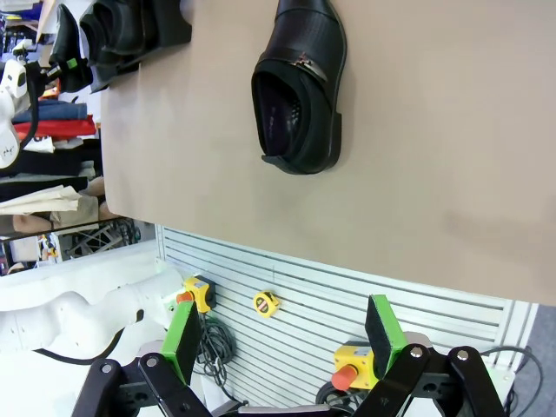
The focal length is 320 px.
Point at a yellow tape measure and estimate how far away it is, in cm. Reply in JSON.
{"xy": [265, 303], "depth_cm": 70.1}
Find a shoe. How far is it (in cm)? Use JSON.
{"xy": [300, 67], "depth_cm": 31.3}
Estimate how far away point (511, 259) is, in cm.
27.4
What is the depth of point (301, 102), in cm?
32.3
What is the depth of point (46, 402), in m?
1.331
